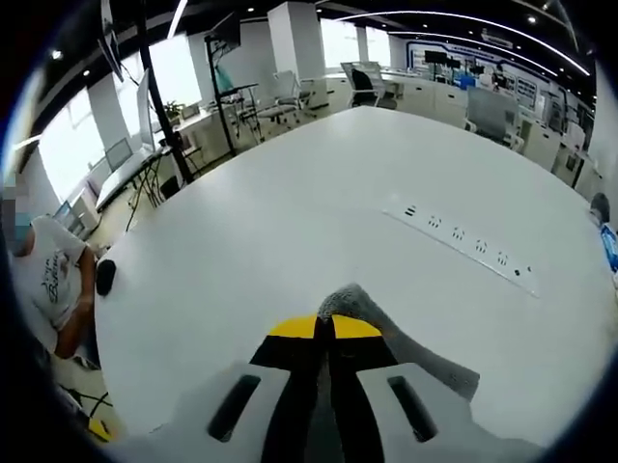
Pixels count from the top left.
Which one is closer to the lens, the point at (x=180, y=361) or the point at (x=222, y=188), in this image? Reply in plain English. That's the point at (x=180, y=361).
How far away does the point at (x=326, y=260) sit from the point where this was shot? Give it in meters. Reply in plain English. 0.253 m from the camera.
What distance separates the point at (x=325, y=243) from the camera? Give it in meters. Reply in plain English. It's 0.273 m away.
